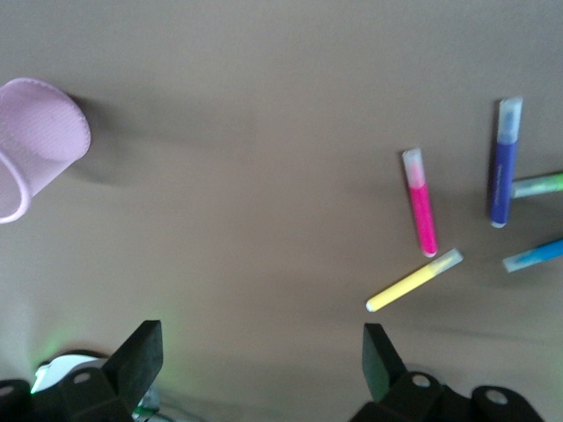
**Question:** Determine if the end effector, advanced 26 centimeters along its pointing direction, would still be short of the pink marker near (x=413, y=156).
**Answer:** nope

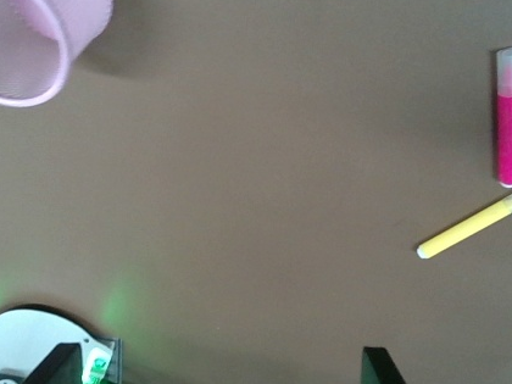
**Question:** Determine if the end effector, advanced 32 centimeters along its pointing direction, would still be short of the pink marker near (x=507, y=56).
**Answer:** nope

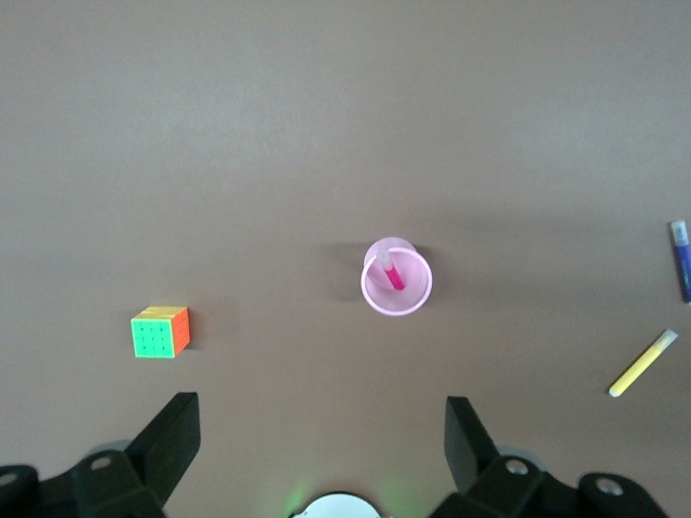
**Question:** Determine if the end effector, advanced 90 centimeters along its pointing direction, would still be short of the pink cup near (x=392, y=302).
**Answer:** nope

